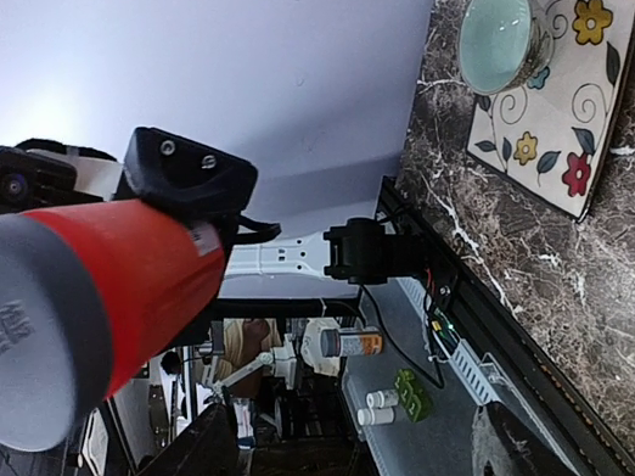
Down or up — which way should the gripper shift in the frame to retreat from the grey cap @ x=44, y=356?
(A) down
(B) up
(A)
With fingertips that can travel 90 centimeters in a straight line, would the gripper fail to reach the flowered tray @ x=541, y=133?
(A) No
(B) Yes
(A)
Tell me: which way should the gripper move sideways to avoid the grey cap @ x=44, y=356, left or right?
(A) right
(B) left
(A)
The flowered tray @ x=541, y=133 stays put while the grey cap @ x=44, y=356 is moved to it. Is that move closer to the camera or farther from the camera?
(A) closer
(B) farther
(B)
